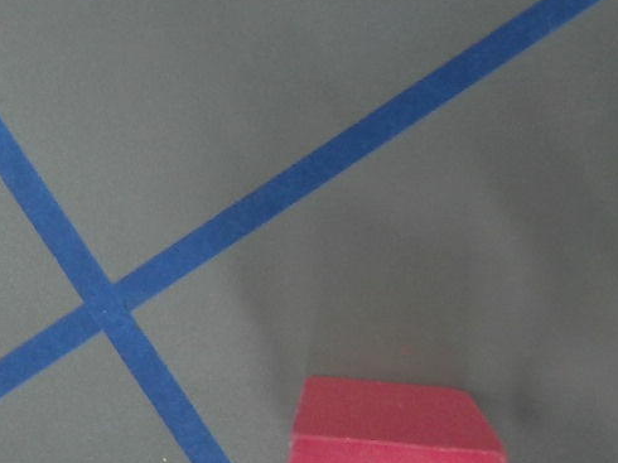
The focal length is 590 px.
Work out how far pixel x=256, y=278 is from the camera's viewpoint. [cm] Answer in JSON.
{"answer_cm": 18.3}
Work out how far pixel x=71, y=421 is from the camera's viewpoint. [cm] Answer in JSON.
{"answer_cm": 18.8}
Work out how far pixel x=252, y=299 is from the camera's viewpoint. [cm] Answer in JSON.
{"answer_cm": 18.3}
